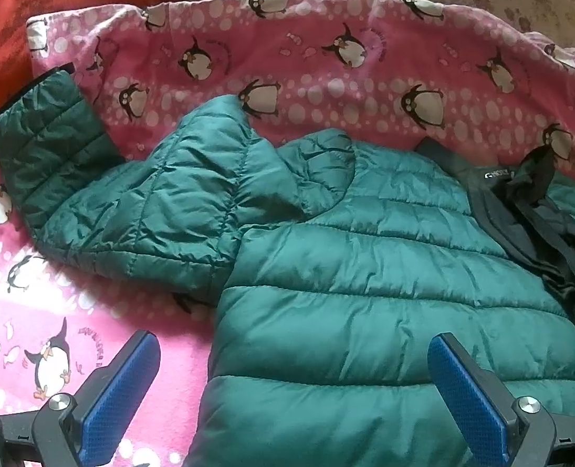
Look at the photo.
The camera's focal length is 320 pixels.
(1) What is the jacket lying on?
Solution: The jacket is lying on a pink fabric printed with penguins.
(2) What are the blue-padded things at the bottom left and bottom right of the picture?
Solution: The gripper's fingers
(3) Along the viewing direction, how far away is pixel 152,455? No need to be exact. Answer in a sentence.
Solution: Measured from the camera, pixel 152,455 is 12 cm away.
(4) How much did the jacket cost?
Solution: The photo doesn't show what the jacket cost, so I can't tell.
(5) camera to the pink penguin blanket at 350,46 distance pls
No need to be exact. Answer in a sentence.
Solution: Measured from the camera, the pink penguin blanket at 350,46 is 33 cm away.
